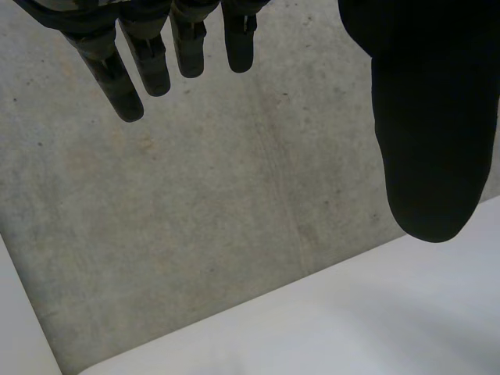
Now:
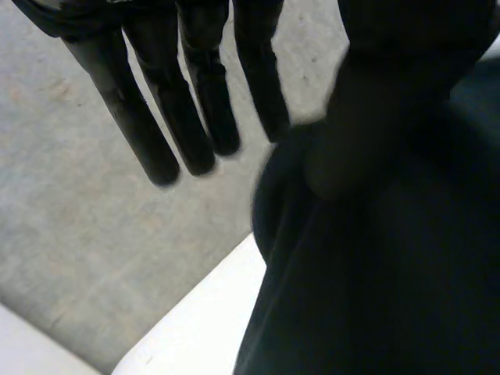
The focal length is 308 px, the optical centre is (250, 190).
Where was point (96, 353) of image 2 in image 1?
[67, 355]
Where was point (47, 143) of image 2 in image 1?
[119, 176]
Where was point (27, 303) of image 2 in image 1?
[39, 289]
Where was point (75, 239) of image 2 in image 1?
[101, 254]
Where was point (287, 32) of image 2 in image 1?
[327, 166]
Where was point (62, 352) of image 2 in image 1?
[44, 343]
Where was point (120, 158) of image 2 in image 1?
[165, 207]
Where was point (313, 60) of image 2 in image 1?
[338, 193]
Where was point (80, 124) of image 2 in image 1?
[148, 172]
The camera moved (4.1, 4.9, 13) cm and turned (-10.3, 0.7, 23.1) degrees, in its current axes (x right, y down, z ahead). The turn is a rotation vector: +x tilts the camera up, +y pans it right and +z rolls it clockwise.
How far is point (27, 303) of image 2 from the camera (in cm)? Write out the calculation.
In image 1: (39, 289)
Lens distortion: small
Without the rotation = (39, 289) rotated by (10.3, -0.7, -23.1) degrees = (89, 303)
Shift in x = 89 − 27 = 62 px
Pixels from centre = 89 − 250 = -161 px
Depth = (focal length × move right − pixels from centre × move ahead) ÷ shift = (308 × 4.1 − (-161) × 13) ÷ 62 = (1262.8 − (-2093)) ÷ 62 = 3355.8 ÷ 62 = 54.1 cm
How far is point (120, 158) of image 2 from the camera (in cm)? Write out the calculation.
In image 1: (165, 207)
Lens distortion: small
Without the rotation = (165, 207) rotated by (10.3, -0.7, -23.1) degrees = (164, 186)
Shift in x = 164 − 120 = 44 px
Pixels from centre = 164 − 250 = -86 px
Depth = (focal length × move right − pixels from centre × move ahead) ÷ shift = (308 × 4.1 − (-86) × 13) ÷ 44 = (1262.8 − (-1118)) ÷ 44 = 2380.8 ÷ 44 = 54.1 cm
